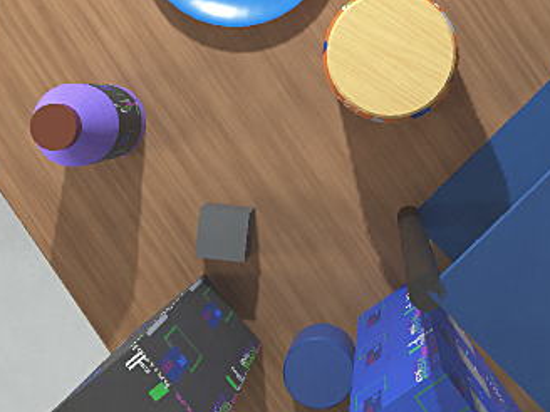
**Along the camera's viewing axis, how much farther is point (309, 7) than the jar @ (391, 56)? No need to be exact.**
11 centimetres

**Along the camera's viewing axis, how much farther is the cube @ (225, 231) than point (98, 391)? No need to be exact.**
16 centimetres

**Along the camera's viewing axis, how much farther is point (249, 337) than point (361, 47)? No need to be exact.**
13 centimetres

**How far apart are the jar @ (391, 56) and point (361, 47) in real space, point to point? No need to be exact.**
2 centimetres

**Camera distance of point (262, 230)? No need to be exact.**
77 centimetres

